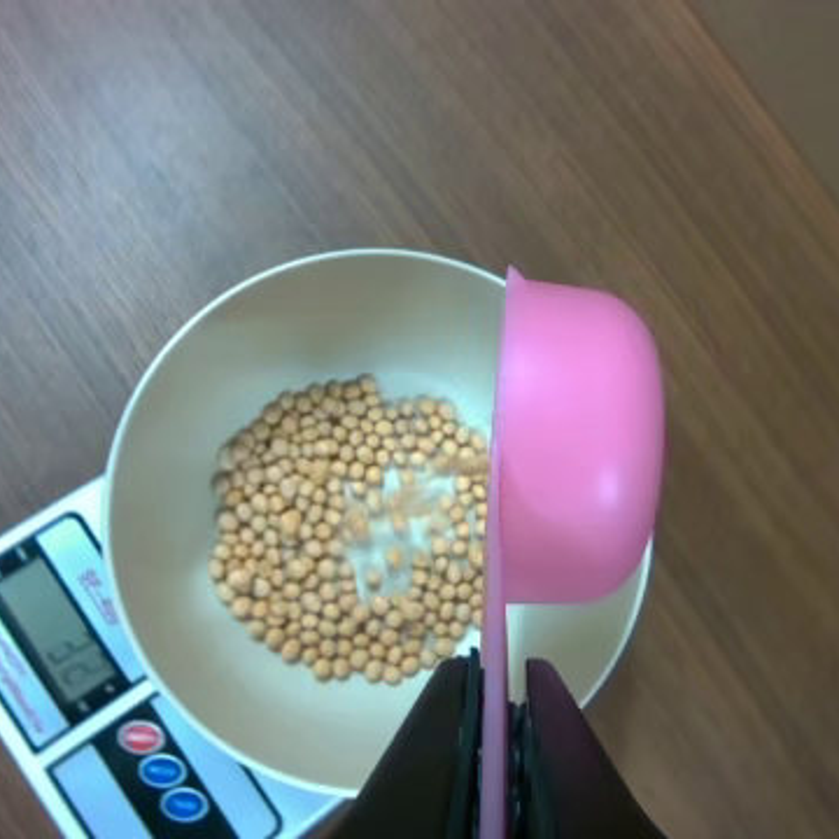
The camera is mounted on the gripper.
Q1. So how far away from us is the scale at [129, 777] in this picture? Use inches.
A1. approx. 10.5 in

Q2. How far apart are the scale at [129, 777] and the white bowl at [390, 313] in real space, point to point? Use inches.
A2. approx. 7.5 in

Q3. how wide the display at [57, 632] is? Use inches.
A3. approx. 0.8 in

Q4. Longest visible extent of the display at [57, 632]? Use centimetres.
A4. approx. 5.0 cm

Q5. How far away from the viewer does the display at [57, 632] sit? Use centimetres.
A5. approx. 27.1 cm

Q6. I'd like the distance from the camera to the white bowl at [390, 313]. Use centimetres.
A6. approx. 27.4 cm

